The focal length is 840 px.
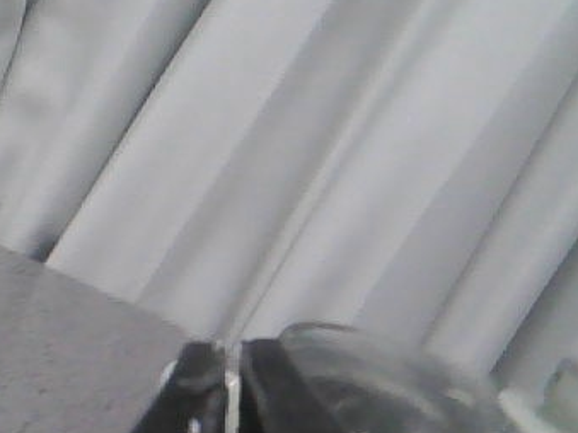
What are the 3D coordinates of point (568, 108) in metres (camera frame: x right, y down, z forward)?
(0.241, -0.094, 0.749)

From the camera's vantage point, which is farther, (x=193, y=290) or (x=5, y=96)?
(x=193, y=290)

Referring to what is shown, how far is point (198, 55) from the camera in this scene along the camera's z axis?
647 mm

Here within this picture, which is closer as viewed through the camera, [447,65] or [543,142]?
[447,65]

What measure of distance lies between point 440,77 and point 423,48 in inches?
1.21

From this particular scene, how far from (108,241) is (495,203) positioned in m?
0.330

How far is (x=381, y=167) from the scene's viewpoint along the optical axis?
0.701 m

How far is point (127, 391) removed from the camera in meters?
0.556

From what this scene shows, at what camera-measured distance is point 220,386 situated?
0.097 meters

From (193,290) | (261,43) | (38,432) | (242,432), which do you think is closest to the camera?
(242,432)

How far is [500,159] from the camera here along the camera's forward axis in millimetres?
711

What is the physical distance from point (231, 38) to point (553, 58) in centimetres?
25.9

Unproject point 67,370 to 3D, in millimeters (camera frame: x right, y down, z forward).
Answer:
(-144, 100, 539)

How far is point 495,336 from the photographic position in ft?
2.537

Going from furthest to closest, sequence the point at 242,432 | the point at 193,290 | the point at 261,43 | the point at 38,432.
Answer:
the point at 193,290
the point at 261,43
the point at 38,432
the point at 242,432

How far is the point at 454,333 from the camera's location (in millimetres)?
777

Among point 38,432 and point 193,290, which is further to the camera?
point 193,290

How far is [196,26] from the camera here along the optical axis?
0.650 metres

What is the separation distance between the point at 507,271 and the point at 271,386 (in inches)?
27.35

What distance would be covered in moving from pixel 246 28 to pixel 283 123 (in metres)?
0.082

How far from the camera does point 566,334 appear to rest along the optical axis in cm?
81.5

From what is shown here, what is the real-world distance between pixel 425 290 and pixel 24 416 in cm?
38.6

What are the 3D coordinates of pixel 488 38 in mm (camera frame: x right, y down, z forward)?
(157, -141, 678)
